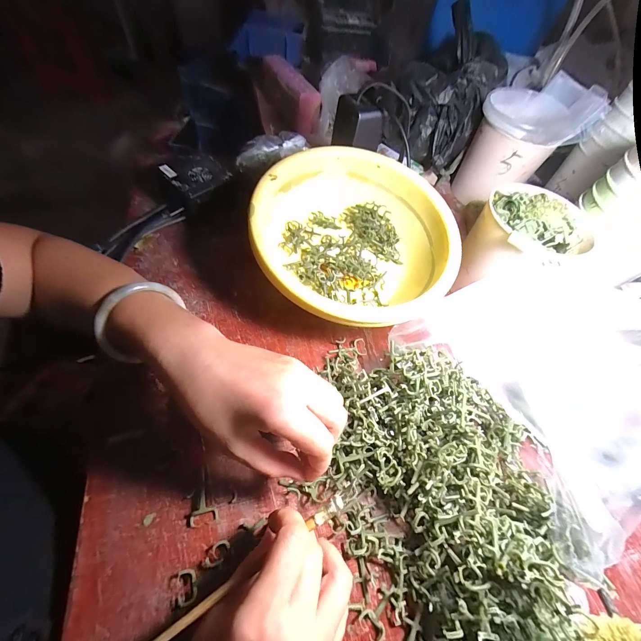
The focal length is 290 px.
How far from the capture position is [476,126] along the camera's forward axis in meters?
0.466

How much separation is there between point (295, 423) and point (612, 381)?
0.313 meters

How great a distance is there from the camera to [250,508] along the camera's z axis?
248 millimetres

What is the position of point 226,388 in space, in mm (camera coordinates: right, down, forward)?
(-59, 42, 182)

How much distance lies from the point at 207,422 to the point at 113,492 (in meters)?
0.138

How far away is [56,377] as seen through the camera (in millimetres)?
346

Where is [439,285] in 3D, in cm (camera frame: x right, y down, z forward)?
(12.2, -3.6, 30.0)

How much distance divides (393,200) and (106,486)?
434 millimetres

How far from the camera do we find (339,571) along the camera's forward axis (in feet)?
0.634

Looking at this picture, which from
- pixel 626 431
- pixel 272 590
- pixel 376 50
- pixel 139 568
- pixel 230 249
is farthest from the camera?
pixel 376 50

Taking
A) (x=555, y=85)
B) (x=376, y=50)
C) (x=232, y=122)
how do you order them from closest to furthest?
(x=555, y=85)
(x=376, y=50)
(x=232, y=122)

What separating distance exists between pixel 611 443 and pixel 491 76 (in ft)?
1.646

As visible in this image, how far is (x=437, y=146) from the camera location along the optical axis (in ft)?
1.558

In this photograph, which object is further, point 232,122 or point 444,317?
point 232,122

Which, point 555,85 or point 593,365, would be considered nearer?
point 593,365

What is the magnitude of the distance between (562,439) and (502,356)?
0.093 m

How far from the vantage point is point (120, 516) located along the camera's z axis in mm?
232

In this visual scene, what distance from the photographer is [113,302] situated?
8.81 inches

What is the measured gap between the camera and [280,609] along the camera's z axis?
0.159 meters

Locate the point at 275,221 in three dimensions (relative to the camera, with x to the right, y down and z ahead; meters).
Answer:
(-0.055, -0.121, 0.359)

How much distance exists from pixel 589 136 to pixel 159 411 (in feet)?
2.045

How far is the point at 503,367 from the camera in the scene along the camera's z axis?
326 millimetres

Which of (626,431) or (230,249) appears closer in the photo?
(626,431)
